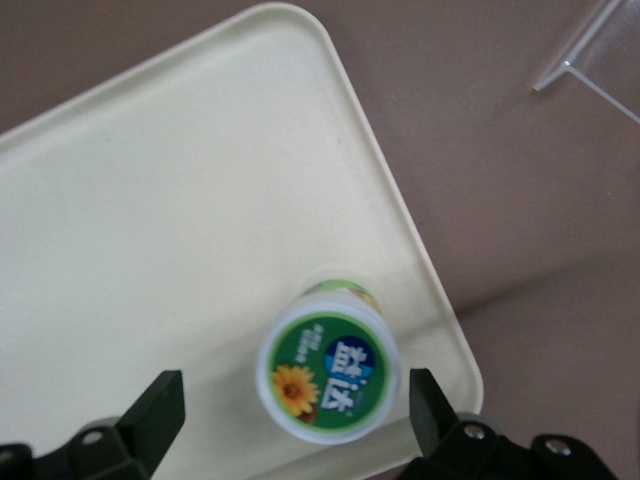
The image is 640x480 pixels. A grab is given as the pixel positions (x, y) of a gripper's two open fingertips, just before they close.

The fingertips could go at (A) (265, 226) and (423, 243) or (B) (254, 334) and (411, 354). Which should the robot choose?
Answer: B

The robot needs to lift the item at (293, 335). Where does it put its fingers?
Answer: [[249, 331], [415, 363]]

